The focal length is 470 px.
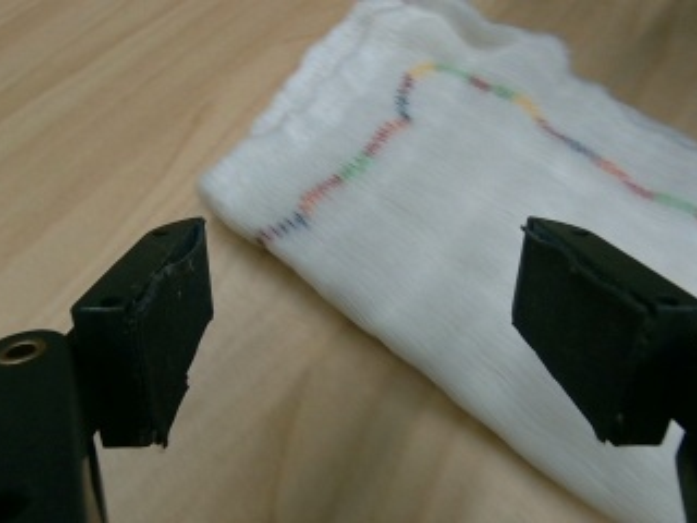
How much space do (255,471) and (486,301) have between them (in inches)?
3.26

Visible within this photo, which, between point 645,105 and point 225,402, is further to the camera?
point 645,105

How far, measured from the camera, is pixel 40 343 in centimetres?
7.0

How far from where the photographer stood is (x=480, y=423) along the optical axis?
13.4 cm

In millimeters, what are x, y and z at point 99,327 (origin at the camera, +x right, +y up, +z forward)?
(-37, -10, 69)

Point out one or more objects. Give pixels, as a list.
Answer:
- cloth (523,205)

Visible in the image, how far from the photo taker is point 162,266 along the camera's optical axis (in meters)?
0.08

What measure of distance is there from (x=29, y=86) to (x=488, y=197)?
182 mm

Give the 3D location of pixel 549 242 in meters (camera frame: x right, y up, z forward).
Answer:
(0.034, 0.003, 0.082)

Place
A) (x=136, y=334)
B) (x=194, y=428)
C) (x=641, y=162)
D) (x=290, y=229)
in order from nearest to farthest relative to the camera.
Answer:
1. (x=136, y=334)
2. (x=194, y=428)
3. (x=290, y=229)
4. (x=641, y=162)

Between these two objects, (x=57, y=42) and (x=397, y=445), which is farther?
(x=57, y=42)

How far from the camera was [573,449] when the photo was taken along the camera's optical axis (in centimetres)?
12.7

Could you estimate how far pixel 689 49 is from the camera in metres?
0.20

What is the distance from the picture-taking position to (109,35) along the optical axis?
196 millimetres

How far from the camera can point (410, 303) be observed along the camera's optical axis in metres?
0.14

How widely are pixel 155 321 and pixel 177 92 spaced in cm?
13.6

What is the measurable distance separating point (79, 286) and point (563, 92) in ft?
0.61

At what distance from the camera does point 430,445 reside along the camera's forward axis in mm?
130
